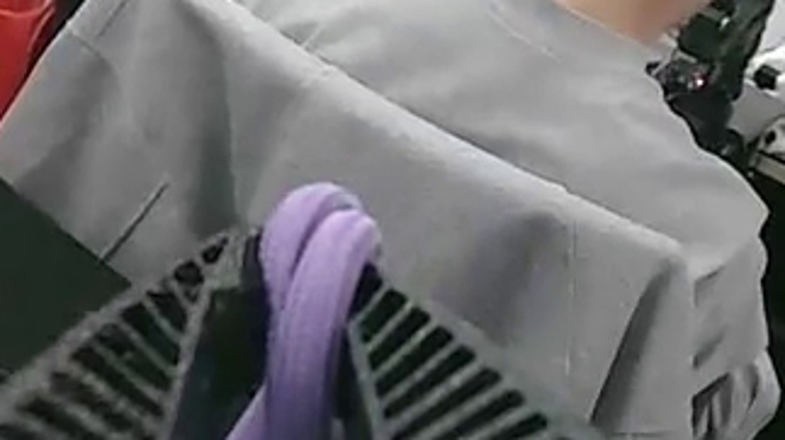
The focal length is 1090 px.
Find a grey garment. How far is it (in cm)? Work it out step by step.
Location: (164, 125)
Endpoints: (47, 55), (689, 426)
Apparent span = √((689 − 47)² + (426 − 55)²) = 741 px
Physical span ≈ 52.6 cm
Distance = focal length × physical span / apparent span = 1090 × 52.6 / 741 = 77.4 cm
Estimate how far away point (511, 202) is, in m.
0.69
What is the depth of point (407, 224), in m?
0.71
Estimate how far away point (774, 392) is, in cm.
130.6
